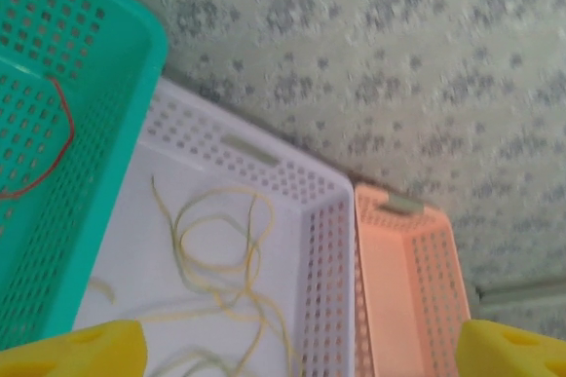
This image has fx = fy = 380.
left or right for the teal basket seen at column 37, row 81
Going by the photo, left.
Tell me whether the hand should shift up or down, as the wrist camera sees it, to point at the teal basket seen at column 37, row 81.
Head up to aim at the teal basket seen at column 37, row 81.
